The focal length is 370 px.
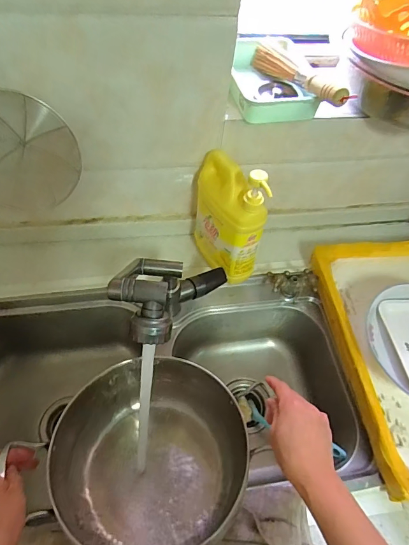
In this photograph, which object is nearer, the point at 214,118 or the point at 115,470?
the point at 115,470

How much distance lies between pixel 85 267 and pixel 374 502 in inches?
25.28

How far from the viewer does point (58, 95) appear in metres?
0.52

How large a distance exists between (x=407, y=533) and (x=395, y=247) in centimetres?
49.3

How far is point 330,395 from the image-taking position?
29.07 inches

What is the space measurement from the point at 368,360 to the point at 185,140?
496mm

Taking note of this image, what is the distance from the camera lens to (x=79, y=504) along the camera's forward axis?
1.609 feet

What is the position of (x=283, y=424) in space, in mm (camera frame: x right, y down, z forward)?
(89, 170, 413)

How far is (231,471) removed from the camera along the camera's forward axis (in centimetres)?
52.6

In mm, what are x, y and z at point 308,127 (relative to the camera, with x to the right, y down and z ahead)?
(175, -246, 622)

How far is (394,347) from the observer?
59.2 centimetres

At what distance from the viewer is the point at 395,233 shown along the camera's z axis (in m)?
0.85

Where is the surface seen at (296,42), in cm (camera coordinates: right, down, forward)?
(16.6, -41.4, 66.3)

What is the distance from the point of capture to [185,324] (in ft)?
2.28

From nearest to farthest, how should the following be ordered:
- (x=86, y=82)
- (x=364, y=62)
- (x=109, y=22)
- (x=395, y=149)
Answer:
(x=109, y=22)
(x=86, y=82)
(x=364, y=62)
(x=395, y=149)

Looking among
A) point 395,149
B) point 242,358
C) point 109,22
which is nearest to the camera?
point 109,22

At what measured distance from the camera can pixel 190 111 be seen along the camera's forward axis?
0.57 m

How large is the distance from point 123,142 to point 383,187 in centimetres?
54.0

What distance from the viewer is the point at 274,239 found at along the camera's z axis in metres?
0.81

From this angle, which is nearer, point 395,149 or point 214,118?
point 214,118

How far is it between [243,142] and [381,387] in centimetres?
47.8

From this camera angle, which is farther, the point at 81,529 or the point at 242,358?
the point at 242,358

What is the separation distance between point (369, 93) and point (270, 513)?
2.176ft
